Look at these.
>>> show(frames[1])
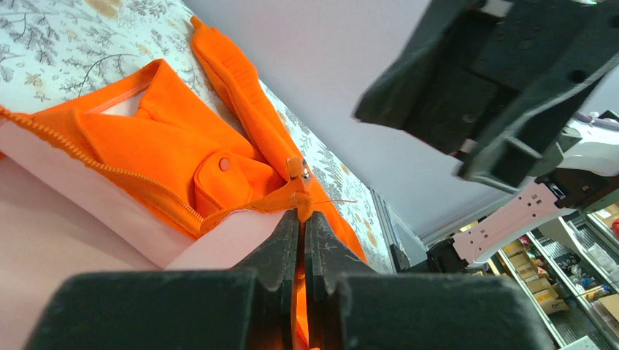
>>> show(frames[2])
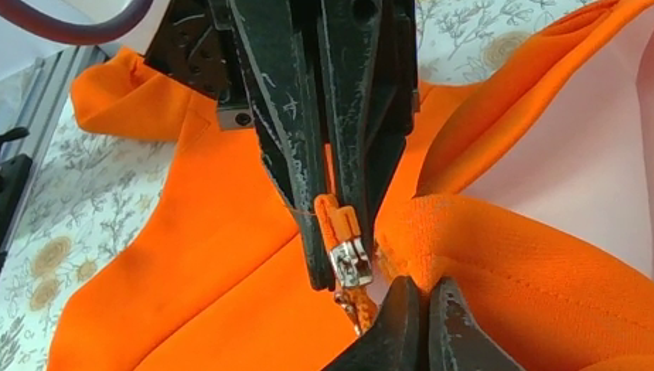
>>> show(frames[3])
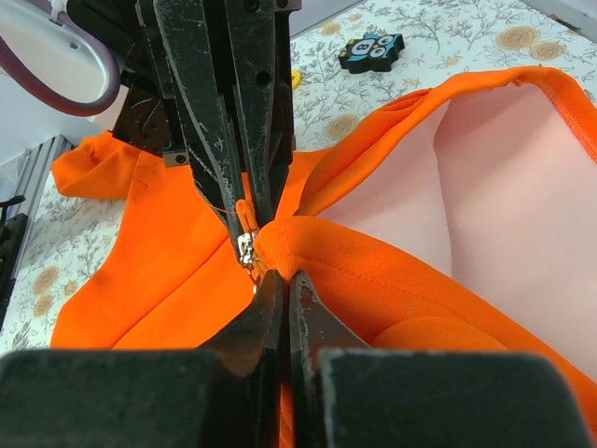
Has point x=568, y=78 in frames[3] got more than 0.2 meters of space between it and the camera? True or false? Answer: True.
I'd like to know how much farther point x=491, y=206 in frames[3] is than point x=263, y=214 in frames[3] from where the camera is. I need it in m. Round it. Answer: About 0.14 meters further away.
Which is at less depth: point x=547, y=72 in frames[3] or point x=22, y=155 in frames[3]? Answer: Point x=547, y=72 in frames[3] is nearer.
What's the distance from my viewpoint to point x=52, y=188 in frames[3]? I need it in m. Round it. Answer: The camera is 0.62 meters from point x=52, y=188 in frames[3].
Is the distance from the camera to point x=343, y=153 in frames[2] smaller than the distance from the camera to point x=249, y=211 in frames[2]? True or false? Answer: True.
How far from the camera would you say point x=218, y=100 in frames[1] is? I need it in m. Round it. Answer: 0.49 meters, roughly.
